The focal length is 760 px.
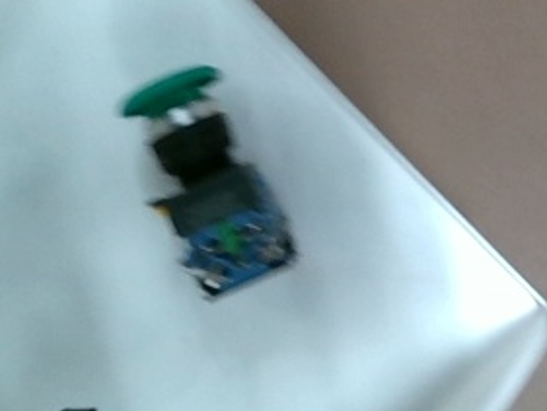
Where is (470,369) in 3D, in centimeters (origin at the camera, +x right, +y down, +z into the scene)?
(7.3, 6.1, 27.7)

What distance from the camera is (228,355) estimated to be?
0.969 feet

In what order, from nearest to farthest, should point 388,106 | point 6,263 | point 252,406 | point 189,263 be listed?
1. point 189,263
2. point 252,406
3. point 6,263
4. point 388,106

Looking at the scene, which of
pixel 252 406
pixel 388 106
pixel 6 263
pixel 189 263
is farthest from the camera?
pixel 388 106

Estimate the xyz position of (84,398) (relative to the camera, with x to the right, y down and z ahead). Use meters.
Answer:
(-0.071, 0.074, 0.307)

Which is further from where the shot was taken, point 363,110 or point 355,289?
point 363,110

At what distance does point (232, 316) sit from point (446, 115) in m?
0.145

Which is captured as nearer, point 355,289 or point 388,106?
point 355,289

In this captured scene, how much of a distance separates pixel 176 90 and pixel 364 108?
0.125 meters

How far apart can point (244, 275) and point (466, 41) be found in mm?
169

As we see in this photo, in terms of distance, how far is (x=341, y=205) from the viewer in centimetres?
28.4

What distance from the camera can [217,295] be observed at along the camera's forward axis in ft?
0.897

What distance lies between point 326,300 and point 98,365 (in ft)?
0.303

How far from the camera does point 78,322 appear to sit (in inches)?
12.12

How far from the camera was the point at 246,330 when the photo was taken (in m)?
0.293

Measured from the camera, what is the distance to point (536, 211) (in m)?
0.352

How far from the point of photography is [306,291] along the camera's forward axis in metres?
0.287

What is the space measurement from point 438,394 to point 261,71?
139 mm

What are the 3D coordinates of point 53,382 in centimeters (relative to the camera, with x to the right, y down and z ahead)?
(-8.4, 6.8, 31.0)

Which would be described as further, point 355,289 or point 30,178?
point 30,178

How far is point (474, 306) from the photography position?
27.6 centimetres

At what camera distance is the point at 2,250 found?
316mm
